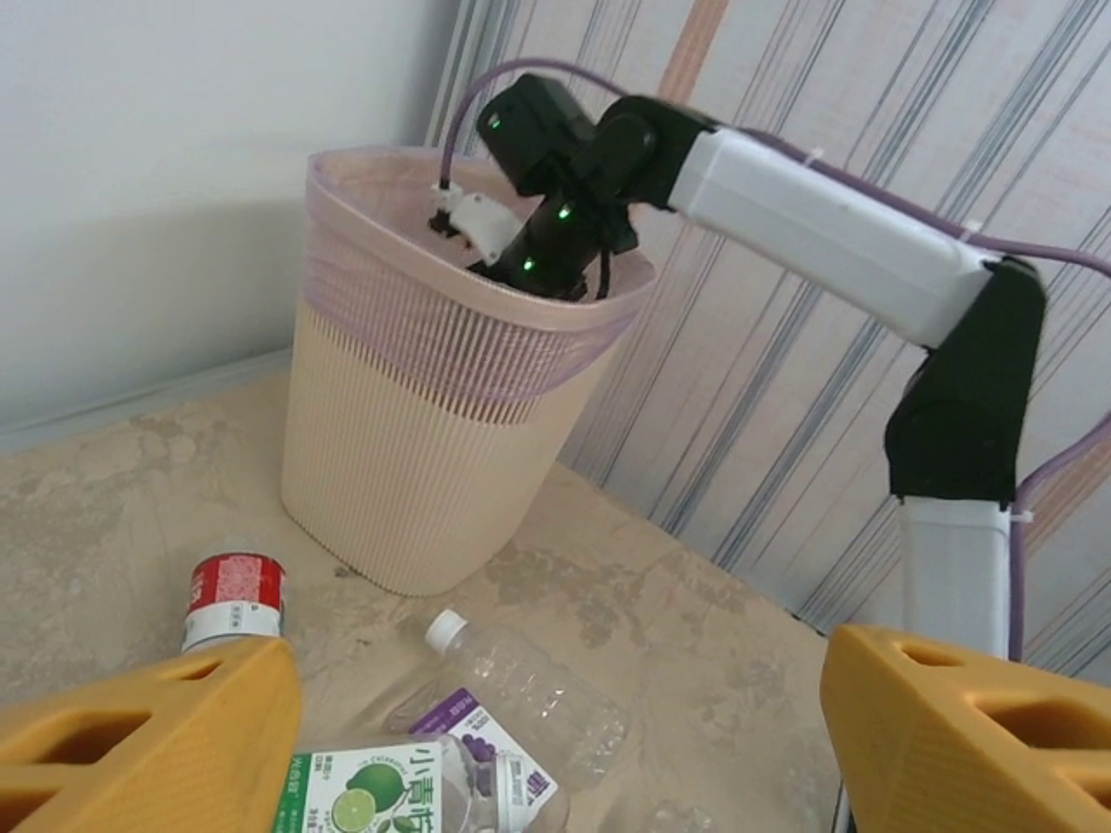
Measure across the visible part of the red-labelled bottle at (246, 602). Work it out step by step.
Physical span: about 5.9 cm
Edges: (190, 602), (283, 602)
Span in the image = 283 - 190 = 93 px
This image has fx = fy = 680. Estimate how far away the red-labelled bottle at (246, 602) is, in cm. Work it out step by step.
Depth = focal length * physical span / span in the image = 680 * 5.9 / 93 = 43.1 cm
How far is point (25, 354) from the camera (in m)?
0.630
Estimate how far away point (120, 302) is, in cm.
68.2
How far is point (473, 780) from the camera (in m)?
0.393
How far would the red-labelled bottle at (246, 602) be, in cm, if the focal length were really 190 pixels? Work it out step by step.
Depth = focal length * physical span / span in the image = 190 * 5.9 / 93 = 12.1 cm
